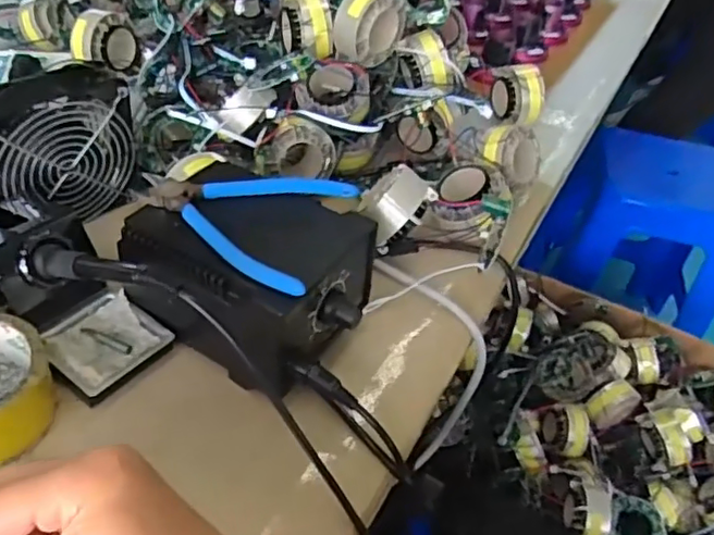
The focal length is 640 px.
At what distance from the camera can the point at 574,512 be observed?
2.521 ft

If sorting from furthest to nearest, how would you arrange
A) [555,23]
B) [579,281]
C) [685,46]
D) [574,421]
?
[685,46] → [579,281] → [555,23] → [574,421]

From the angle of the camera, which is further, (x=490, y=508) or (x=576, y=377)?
(x=576, y=377)

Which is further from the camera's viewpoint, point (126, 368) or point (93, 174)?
point (93, 174)

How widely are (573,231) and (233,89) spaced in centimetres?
99.7

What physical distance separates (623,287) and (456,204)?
1.381 metres

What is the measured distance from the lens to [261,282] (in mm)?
374

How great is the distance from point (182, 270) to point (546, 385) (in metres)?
0.584

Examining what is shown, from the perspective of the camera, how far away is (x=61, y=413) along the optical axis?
0.393 meters

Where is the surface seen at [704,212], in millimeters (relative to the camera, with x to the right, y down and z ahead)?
(711, -113, 1352)

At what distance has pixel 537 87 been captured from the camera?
27.17 inches

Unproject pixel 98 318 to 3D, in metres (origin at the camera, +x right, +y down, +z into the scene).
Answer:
(-0.179, 0.035, 0.431)

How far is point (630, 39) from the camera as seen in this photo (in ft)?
3.288

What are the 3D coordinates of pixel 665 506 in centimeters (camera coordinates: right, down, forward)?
(37.7, 29.3, 80.9)

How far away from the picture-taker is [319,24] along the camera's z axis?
57.9 cm

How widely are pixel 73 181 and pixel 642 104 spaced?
1847mm

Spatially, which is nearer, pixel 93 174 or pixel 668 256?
pixel 93 174

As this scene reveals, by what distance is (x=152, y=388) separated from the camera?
41.7 cm

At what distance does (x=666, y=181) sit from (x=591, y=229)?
184 millimetres

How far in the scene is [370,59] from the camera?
1.911 ft

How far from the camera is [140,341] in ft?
1.391

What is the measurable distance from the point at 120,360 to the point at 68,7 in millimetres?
514

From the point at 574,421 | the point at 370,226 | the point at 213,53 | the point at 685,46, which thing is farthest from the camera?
the point at 685,46
